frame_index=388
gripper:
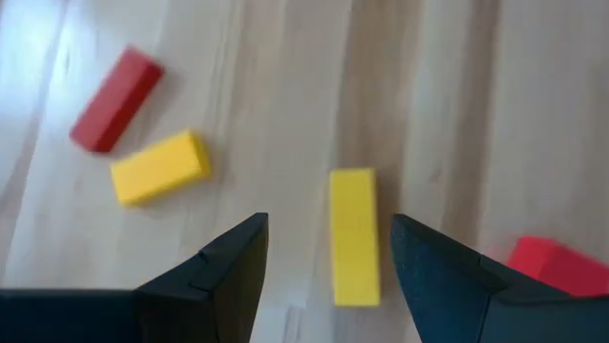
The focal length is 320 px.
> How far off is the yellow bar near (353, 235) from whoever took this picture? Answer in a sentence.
The yellow bar near (353, 235) lies at roughly 17 centimetres from the camera.
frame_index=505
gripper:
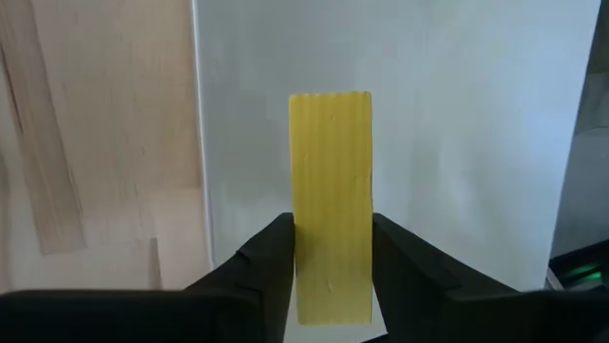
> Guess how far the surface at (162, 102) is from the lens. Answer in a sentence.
In camera coordinates, the surface at (162, 102) has a depth of 14 centimetres.
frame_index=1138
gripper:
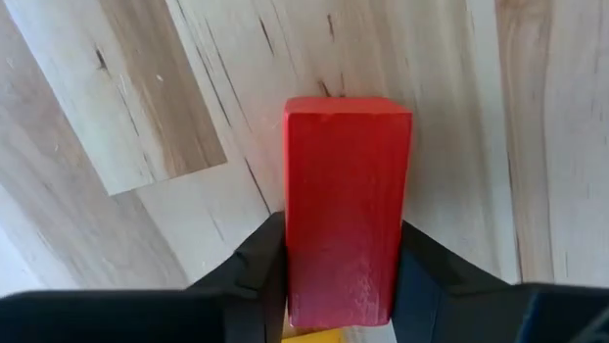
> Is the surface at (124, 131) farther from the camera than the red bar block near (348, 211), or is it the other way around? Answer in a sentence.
Of the surface at (124, 131) and the red bar block near (348, 211), the one sitting further away is the surface at (124, 131).
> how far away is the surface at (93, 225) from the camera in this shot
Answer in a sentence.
The camera sees the surface at (93, 225) at a depth of 11 centimetres.
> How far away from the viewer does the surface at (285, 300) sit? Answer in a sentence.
In this image, the depth of the surface at (285, 300) is roughly 9 centimetres.
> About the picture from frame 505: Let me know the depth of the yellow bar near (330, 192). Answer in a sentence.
The picture puts the yellow bar near (330, 192) at a depth of 9 centimetres.
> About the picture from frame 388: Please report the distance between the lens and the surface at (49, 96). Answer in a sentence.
The surface at (49, 96) has a depth from the camera of 24 centimetres.
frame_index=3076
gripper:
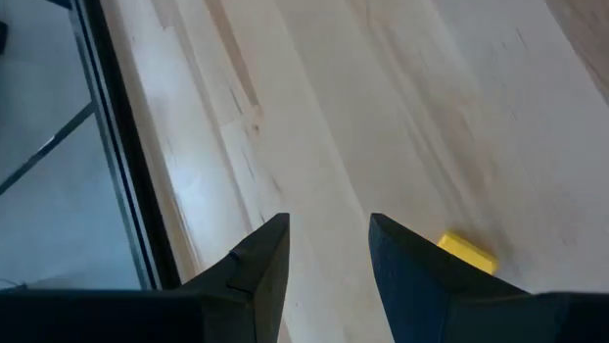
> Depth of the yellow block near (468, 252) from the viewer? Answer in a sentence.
From the viewpoint of this photo, the yellow block near (468, 252) is 17 centimetres away.
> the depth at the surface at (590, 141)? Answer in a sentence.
The surface at (590, 141) sits 16 centimetres from the camera.
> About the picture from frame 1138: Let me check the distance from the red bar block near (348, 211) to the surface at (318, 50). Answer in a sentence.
Between the red bar block near (348, 211) and the surface at (318, 50), the distance is 5 centimetres.
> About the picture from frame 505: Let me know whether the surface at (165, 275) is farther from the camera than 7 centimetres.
yes
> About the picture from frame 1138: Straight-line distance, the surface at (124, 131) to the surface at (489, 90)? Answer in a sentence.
As the crow flies, the surface at (124, 131) to the surface at (489, 90) is 11 centimetres.
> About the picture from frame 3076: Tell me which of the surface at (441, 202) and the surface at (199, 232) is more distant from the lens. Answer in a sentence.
Of the two, the surface at (441, 202) and the surface at (199, 232), the farther is the surface at (199, 232).
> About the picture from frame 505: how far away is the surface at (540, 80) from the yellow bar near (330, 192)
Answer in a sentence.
The segment joining the yellow bar near (330, 192) and the surface at (540, 80) has a length of 18 centimetres.
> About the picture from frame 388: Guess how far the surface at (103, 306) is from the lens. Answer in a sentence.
In camera coordinates, the surface at (103, 306) has a depth of 3 centimetres.
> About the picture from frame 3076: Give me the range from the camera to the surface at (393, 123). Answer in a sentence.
The surface at (393, 123) is at a depth of 20 centimetres.
